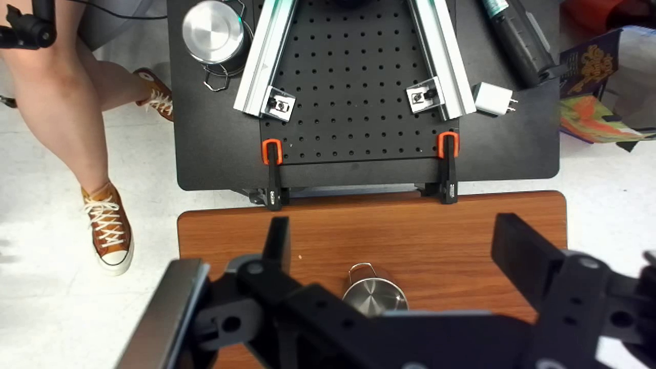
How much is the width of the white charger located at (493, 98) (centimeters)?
Approximately 5.5 cm.
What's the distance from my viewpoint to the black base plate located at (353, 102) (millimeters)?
Looks like 580 mm.
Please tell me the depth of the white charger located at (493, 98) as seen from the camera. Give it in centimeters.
56.4 cm or so.
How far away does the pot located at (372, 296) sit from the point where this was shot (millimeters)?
I'd estimate 573 mm.
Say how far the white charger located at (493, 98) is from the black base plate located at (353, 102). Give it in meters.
Roughly 0.208 m.
